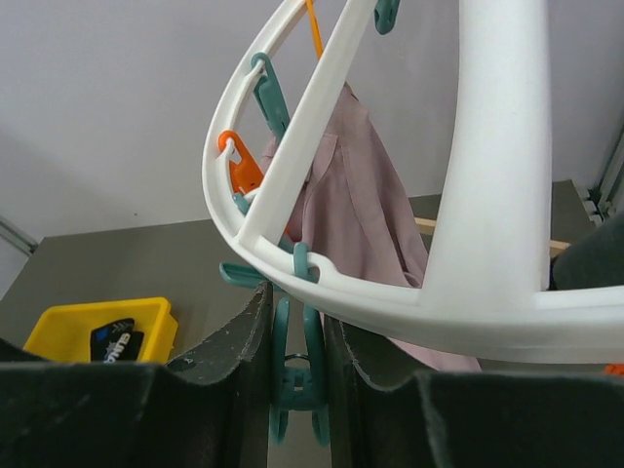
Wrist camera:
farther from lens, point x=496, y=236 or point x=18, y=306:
Point x=18, y=306.
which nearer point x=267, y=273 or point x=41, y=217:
Point x=267, y=273.
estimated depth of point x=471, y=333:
90 millimeters.
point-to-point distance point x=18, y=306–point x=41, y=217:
199 millimeters.
